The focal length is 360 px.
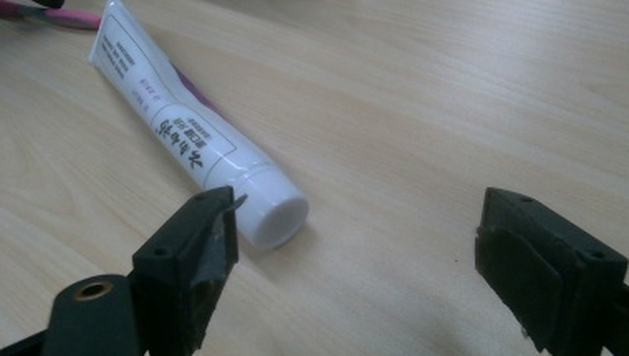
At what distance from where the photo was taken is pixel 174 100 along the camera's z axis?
165 mm

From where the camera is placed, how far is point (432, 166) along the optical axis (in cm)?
16.3

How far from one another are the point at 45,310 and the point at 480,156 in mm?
195

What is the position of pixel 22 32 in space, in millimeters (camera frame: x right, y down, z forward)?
(-221, -110, 279)

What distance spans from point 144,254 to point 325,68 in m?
0.17

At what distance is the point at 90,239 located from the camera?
0.16 meters

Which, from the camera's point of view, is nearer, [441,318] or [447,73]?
[441,318]

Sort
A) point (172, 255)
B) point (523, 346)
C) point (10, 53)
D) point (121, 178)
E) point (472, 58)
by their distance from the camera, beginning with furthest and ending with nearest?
point (10, 53)
point (472, 58)
point (121, 178)
point (523, 346)
point (172, 255)

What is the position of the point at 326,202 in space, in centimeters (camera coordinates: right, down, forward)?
(0.6, 1.1, 15.8)

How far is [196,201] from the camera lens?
0.285 ft

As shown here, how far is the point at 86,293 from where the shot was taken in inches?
2.50

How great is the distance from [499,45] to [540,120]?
6.1cm

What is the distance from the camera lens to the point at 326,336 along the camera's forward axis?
0.12 meters

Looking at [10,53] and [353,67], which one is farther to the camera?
[10,53]

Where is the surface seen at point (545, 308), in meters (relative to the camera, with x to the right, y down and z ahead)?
(0.045, 0.026, 0.069)

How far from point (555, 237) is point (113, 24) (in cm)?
24.1

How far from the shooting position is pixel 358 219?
0.15 m

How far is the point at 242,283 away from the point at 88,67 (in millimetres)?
196

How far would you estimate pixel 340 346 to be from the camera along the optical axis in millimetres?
123

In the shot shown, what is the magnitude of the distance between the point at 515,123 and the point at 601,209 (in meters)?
0.05

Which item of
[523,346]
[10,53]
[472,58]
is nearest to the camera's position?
[523,346]

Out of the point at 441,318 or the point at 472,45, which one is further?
the point at 472,45

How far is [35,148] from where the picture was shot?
202 mm
